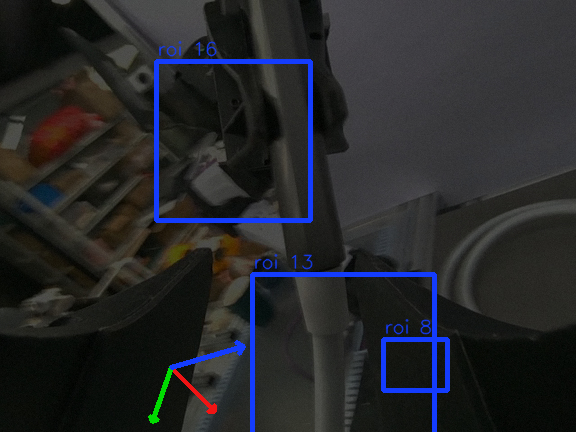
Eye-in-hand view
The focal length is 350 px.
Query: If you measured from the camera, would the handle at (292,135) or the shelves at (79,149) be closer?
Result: The handle
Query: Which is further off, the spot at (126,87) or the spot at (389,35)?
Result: The spot at (126,87)
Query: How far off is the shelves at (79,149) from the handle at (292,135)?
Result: 300.8 centimeters
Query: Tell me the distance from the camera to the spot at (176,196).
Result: 69.9 centimeters
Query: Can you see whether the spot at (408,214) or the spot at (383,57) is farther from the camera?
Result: The spot at (408,214)
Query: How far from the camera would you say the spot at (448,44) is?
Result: 54.7 centimeters
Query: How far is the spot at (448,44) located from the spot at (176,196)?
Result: 54.9 centimeters
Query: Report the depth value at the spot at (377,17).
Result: 55.4 centimeters
